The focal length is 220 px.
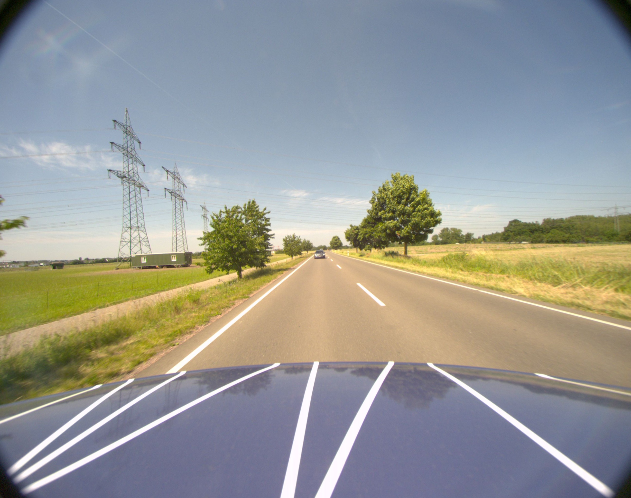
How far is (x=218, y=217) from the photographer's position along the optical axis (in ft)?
50.2

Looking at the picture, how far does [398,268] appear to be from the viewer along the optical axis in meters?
16.7

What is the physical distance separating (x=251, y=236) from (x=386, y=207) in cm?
1528

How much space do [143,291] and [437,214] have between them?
27521mm

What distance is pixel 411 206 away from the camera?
76.9ft

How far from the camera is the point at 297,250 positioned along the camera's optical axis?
4532 centimetres

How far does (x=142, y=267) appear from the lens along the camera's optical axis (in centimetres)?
5069

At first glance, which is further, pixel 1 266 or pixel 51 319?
pixel 51 319

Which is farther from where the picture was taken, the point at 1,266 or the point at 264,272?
the point at 264,272

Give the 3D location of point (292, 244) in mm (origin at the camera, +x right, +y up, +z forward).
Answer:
(-4979, 1306, 44781)

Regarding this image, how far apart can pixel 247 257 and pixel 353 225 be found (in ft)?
88.7

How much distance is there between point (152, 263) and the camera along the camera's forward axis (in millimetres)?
49704

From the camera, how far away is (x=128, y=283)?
22385 millimetres

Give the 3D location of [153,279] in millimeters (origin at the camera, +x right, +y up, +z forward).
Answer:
(-17952, -3090, 24343)

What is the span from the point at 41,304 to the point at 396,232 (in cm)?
2853

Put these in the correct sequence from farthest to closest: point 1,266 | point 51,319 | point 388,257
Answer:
point 388,257 → point 51,319 → point 1,266

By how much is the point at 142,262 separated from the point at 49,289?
3308 centimetres

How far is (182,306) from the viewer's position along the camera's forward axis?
7343 mm

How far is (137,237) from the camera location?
5746cm

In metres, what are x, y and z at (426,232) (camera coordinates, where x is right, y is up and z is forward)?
(12.00, 2.06, 24.31)

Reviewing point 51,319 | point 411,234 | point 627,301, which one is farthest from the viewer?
point 411,234

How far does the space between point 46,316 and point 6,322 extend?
1.15 meters
